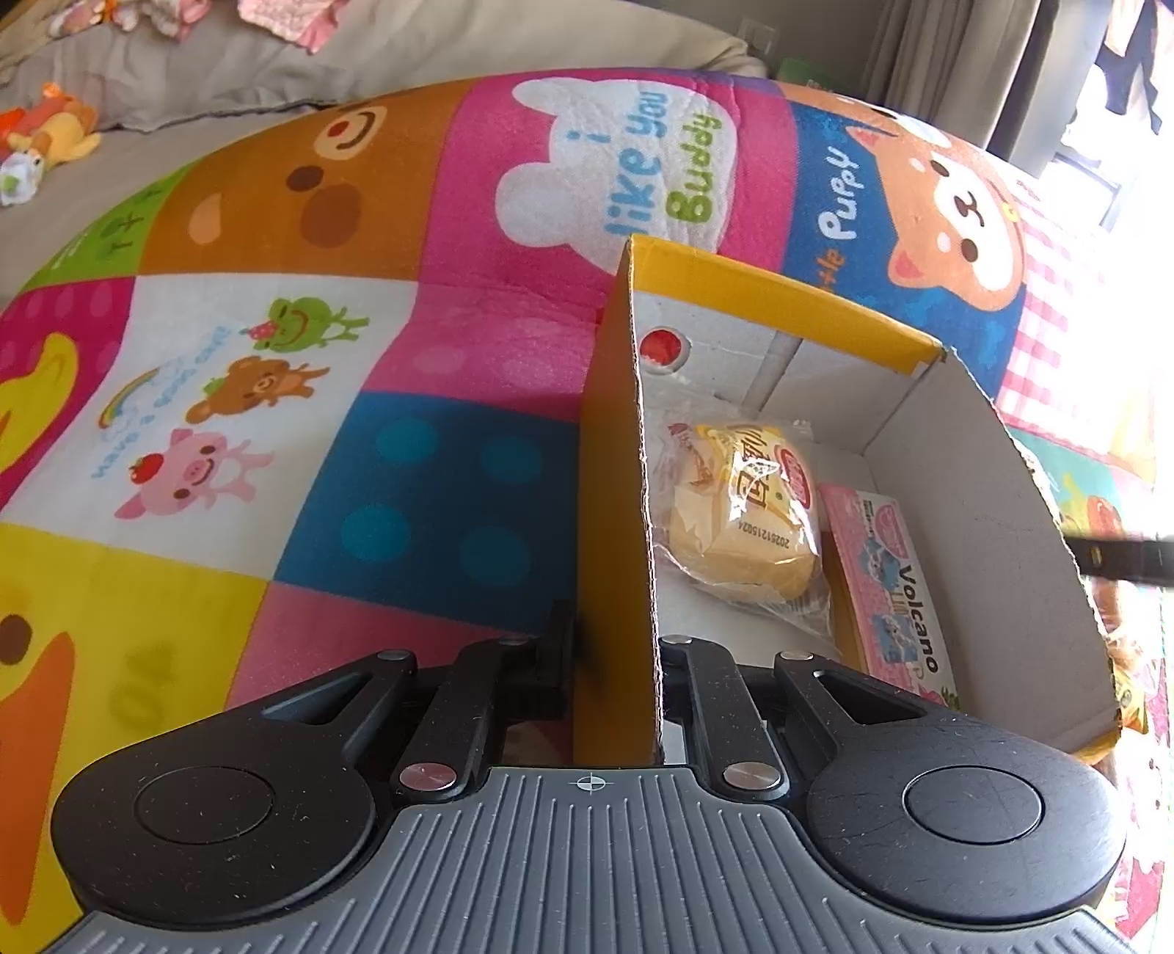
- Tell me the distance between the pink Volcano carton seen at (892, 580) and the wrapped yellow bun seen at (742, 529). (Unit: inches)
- Around 3 inches, point to point.
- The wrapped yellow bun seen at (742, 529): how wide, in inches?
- I'd say 2 inches.
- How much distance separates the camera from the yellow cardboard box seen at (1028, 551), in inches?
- Close to 6 inches.
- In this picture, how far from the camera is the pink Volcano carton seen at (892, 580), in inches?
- Around 7 inches.
